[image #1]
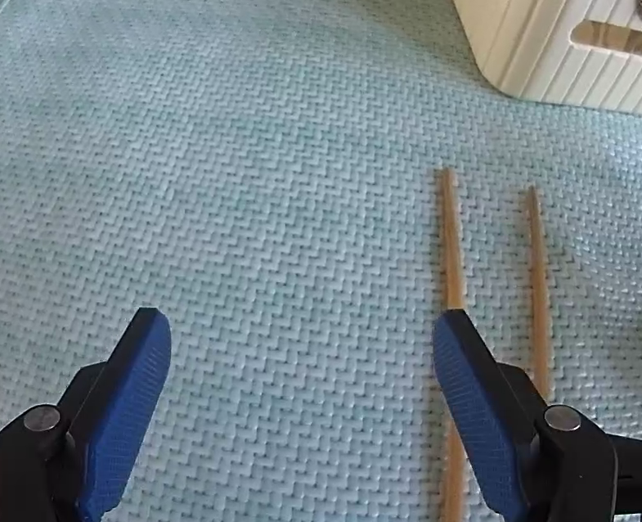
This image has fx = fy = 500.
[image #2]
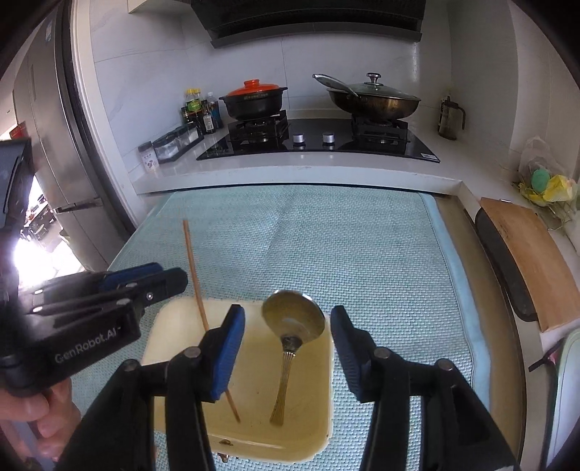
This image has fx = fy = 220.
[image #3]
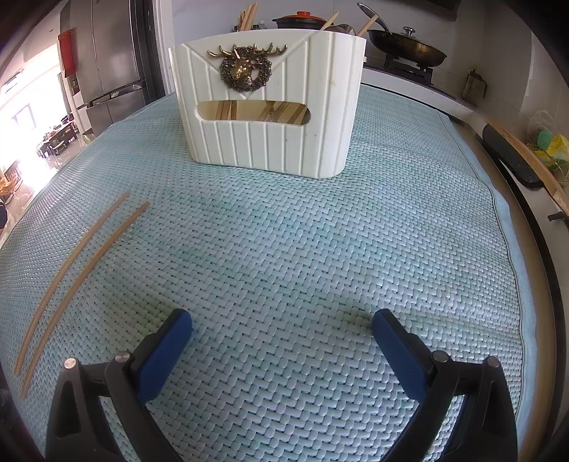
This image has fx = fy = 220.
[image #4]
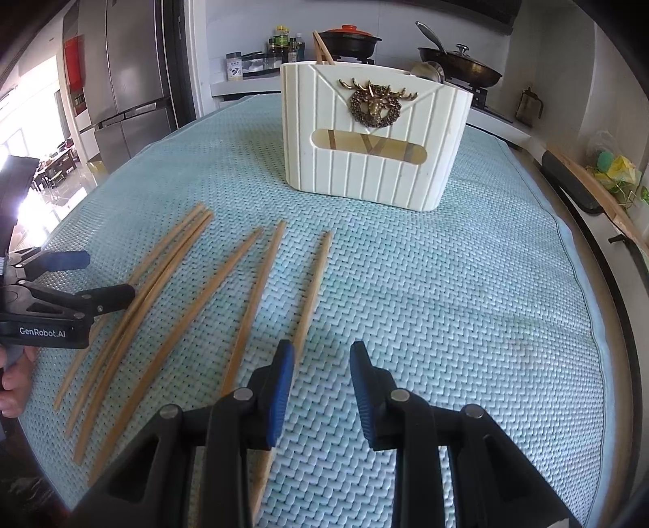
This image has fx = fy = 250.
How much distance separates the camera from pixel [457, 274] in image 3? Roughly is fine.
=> It's about 0.13 m away.
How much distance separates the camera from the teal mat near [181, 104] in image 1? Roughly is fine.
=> 0.26 m.
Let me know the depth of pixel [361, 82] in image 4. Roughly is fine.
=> Somewhere near 0.14 m.
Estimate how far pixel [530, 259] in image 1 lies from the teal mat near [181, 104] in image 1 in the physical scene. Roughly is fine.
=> Close to 0.20 m.
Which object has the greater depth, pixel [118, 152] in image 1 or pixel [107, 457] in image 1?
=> Pixel [118, 152] in image 1 lies farther out.
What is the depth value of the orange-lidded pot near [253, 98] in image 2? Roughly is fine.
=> Its depth is about 0.60 m.
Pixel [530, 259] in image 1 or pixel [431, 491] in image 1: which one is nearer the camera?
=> Pixel [431, 491] in image 1, by the look of it.
